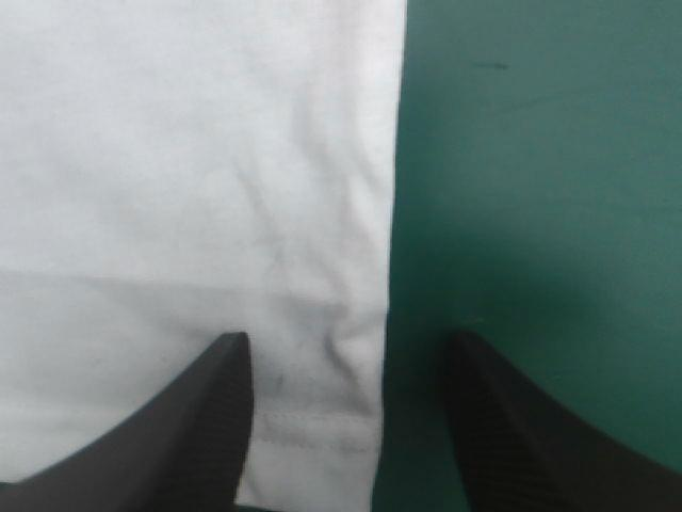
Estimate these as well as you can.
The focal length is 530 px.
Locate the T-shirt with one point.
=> (161, 160)
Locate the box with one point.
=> box not found
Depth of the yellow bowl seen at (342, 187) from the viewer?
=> not in view
